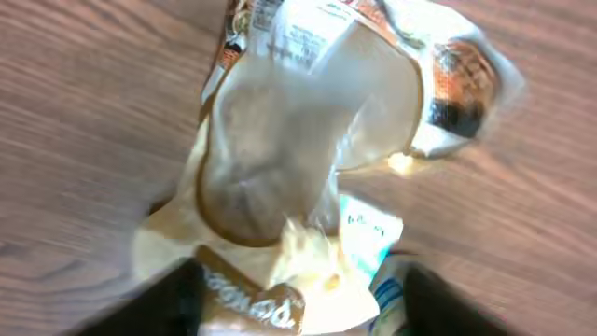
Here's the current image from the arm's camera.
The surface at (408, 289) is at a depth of 3.3in.
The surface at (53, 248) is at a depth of 7.4in.
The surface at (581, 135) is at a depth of 8.9in.
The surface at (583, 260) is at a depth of 10.3in.
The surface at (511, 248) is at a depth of 9.7in.
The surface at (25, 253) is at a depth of 7.4in.
